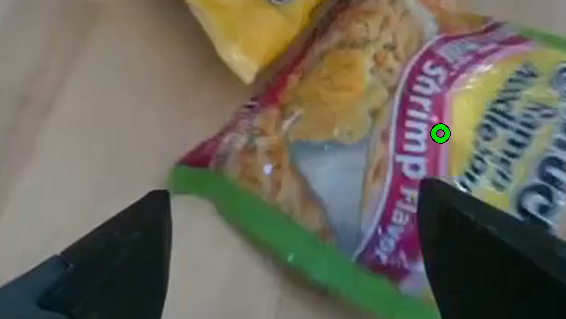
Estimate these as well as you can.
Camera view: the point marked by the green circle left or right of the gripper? Right
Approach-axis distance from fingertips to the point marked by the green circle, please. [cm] 4.4 centimeters
